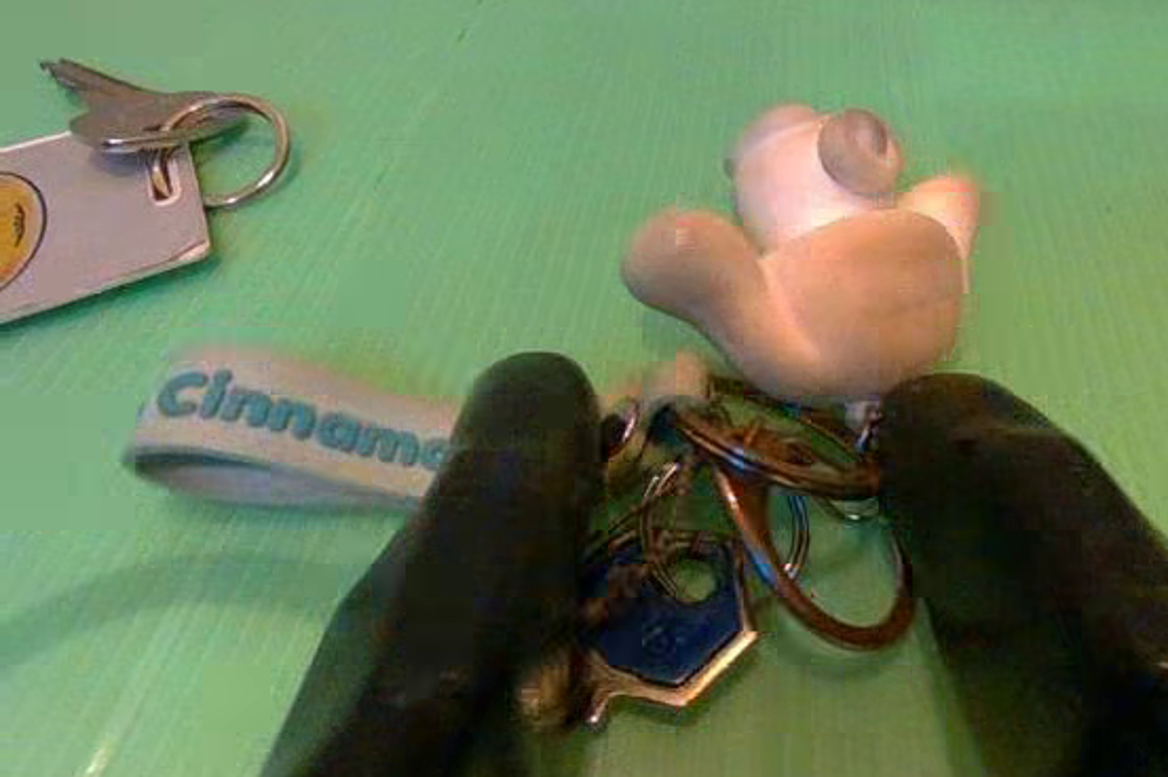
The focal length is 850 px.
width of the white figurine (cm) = 3
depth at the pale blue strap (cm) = 10
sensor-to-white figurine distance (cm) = 9
